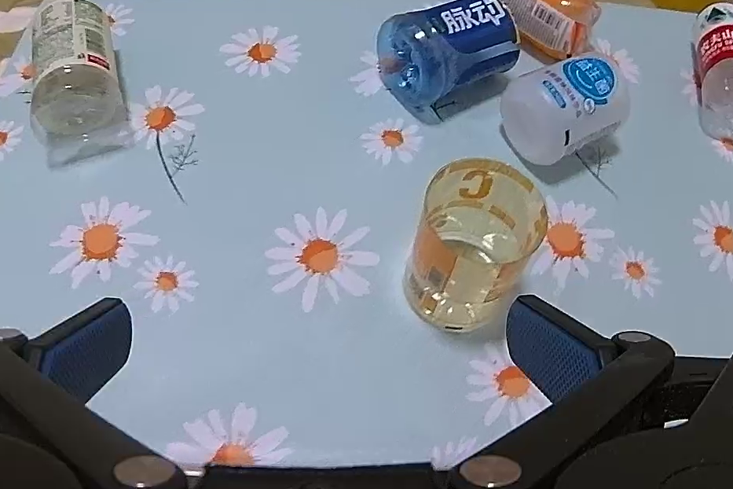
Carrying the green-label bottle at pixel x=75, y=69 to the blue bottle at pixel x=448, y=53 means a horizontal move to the right in the frame.
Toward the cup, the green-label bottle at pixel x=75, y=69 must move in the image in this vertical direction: down.
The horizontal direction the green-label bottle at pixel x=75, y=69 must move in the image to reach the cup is right.
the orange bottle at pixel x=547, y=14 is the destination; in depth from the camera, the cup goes farther
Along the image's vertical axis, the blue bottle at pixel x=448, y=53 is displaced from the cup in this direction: up.
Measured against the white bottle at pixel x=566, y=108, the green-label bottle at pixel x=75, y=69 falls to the left in the image.
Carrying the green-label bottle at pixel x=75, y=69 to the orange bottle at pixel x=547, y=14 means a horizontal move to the right in the frame.
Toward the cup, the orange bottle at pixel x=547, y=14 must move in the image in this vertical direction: down.
